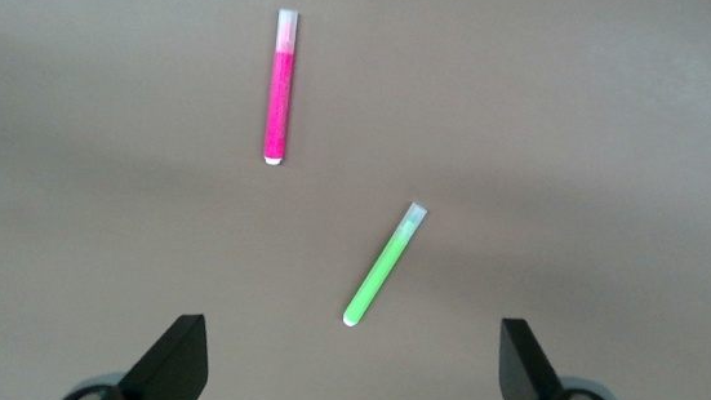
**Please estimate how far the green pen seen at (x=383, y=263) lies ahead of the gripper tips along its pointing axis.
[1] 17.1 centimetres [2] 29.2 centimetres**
[2]

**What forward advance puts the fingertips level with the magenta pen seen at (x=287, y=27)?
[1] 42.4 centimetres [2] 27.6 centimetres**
[2]

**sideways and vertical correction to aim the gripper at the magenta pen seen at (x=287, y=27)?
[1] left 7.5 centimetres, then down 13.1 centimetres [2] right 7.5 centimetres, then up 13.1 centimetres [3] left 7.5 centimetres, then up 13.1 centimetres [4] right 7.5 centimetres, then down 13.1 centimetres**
[3]

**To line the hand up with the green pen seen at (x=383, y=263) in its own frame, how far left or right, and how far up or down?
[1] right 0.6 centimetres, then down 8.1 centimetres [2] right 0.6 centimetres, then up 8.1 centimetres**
[1]

